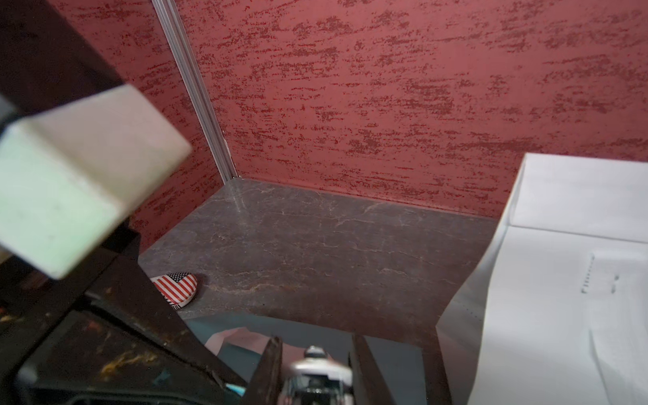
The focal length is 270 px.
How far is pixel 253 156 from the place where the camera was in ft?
2.41

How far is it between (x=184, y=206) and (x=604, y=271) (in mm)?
763

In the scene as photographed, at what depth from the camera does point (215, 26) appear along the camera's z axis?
56.0cm

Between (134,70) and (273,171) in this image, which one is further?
(273,171)

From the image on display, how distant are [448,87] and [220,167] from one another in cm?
61.3

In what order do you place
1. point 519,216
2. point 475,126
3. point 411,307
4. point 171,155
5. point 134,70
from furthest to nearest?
1. point 134,70
2. point 475,126
3. point 411,307
4. point 519,216
5. point 171,155

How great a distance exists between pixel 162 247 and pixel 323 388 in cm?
61.8

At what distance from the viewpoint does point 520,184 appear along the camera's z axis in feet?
0.52

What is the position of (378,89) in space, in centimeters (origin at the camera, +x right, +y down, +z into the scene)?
(9.5, -18.6, 48.1)

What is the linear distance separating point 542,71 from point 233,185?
0.67 meters

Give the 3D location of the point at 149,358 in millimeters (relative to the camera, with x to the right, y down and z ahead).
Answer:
(-64, 53, 94)

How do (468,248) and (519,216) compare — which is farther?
(468,248)

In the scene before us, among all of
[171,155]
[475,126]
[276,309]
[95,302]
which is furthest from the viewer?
[475,126]

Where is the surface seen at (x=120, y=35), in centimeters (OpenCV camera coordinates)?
(-41.2, -31.5, 51.8)

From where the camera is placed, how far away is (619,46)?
13.08 inches

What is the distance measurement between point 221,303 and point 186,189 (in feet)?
1.25

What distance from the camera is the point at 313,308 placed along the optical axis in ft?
1.34

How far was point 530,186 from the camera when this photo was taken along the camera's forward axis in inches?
6.19

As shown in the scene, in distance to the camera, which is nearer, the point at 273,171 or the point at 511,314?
the point at 511,314

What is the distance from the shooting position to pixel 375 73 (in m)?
0.47

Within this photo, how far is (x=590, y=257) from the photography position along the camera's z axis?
16.7cm

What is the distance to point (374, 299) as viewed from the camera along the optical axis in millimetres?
407

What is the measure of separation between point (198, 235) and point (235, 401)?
53.9 cm
